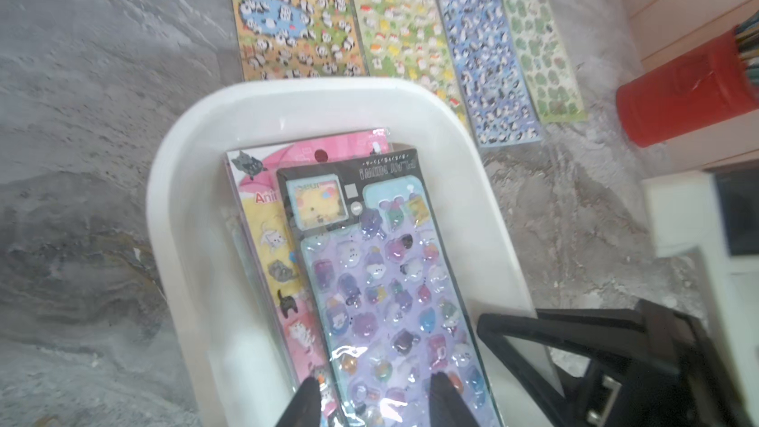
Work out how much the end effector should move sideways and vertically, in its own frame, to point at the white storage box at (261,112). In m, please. left: 0.053 meters, up: 0.064 meters
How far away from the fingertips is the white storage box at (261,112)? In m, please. approximately 0.117 meters
